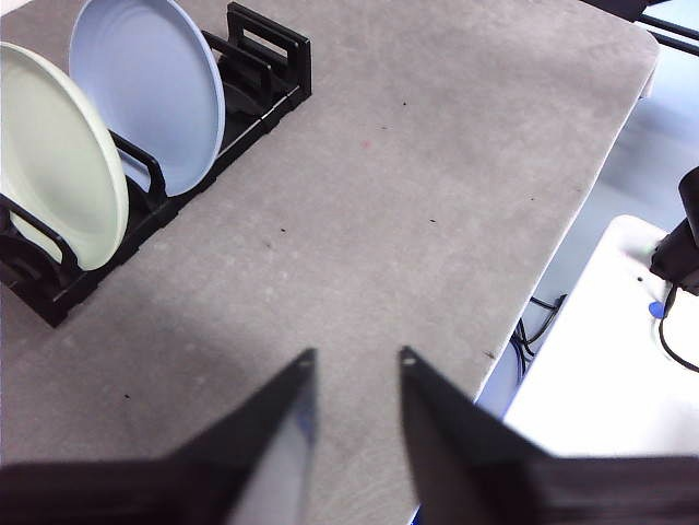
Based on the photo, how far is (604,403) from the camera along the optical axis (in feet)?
1.499

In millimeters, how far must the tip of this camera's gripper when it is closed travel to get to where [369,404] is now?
323

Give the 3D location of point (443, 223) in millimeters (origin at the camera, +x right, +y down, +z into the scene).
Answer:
(95, -44, 546)

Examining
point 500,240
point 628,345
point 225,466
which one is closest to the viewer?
point 225,466

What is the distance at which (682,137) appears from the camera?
1.667m

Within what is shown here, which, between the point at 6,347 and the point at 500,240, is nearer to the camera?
the point at 6,347

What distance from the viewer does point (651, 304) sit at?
51.1cm

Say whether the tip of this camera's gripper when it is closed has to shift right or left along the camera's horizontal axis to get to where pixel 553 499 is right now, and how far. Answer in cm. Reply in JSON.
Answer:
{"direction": "right", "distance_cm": 2.0}

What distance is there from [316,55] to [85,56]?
291mm

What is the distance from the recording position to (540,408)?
1.483 ft

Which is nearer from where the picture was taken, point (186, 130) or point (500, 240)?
point (186, 130)

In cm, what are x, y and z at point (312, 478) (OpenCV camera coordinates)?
(-3.7, 17.6, 40.7)

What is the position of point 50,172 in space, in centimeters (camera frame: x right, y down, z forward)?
(-27.6, -8.2, 44.8)

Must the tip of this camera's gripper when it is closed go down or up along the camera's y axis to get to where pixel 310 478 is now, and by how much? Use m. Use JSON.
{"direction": "down", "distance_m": 0.149}

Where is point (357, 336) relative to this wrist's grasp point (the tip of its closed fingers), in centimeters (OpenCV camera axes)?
(0.0, 4.3, 33.8)

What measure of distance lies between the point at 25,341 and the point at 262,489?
46.8 cm

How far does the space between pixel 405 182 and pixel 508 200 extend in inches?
4.68

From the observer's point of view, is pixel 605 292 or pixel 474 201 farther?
pixel 474 201

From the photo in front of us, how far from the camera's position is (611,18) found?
0.762 m

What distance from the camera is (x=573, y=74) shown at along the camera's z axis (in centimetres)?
68.7

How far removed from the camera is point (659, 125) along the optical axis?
1690 mm

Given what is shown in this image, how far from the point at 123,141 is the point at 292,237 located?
0.185 metres

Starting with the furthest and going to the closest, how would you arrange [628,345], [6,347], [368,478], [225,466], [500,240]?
[500,240], [628,345], [6,347], [368,478], [225,466]

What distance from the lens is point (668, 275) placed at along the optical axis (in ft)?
1.695

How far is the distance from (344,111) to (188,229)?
0.811ft

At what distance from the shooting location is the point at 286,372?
0.113 m

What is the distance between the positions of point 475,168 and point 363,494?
378 mm
